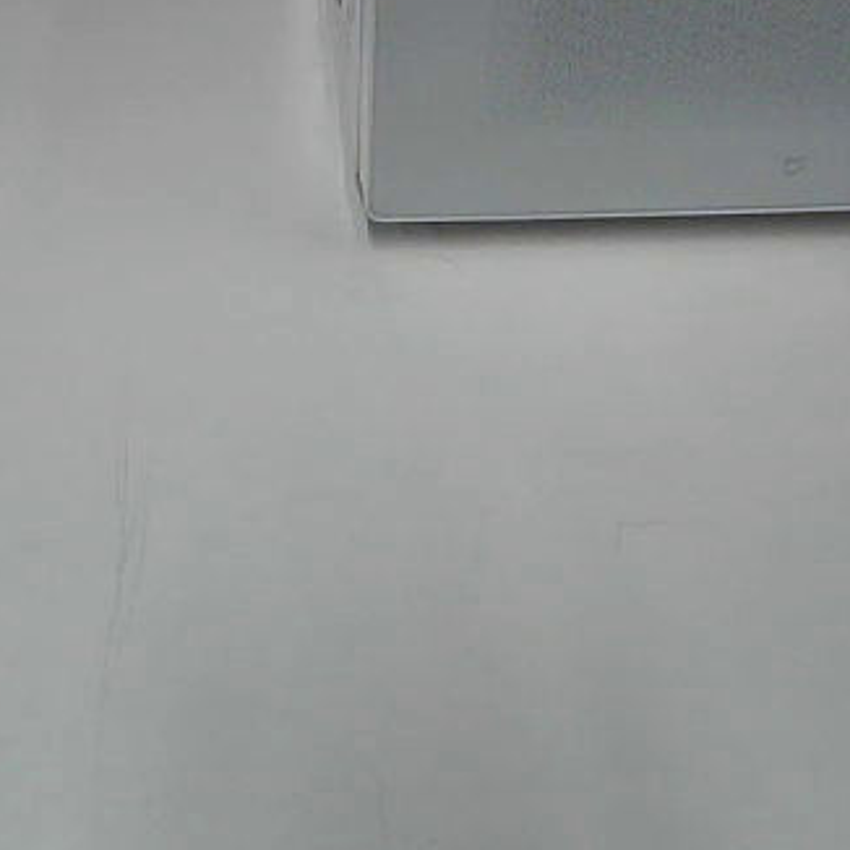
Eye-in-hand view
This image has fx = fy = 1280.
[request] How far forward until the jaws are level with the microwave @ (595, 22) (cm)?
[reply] The microwave @ (595, 22): 37.8 cm.
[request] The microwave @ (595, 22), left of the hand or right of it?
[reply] I'm going with right.
